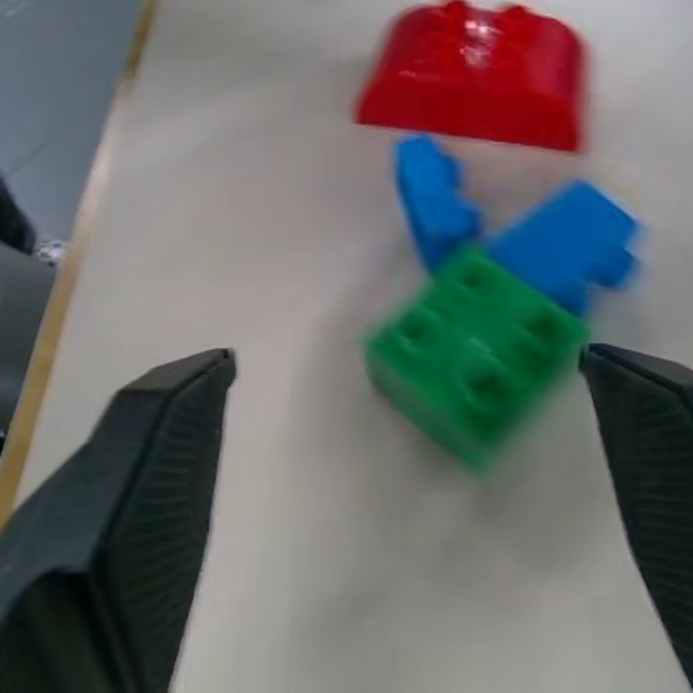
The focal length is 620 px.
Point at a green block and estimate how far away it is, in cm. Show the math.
Location: (475, 350)
Endpoints: (412, 422), (528, 287)
Size in pixels = √((528 - 412)² + (422 - 287)²) = 178 px
True size ≈ 3.6 cm
Distance = focal length × true size / size in pixels = 620 × 3.6 / 178 = 12.5 cm
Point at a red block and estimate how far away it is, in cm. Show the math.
Location: (461, 69)
Endpoints: (382, 57), (585, 83)
Size in pixels = √((585 - 382)² + (83 - 57)²) = 205 px
True size ≈ 5.6 cm
Distance = focal length × true size / size in pixels = 620 × 5.6 / 205 = 16.9 cm
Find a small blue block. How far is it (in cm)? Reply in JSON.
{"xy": [444, 223], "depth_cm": 14.0}
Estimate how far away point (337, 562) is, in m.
0.115
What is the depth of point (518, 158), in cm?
16.6
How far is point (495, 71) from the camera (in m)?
0.161
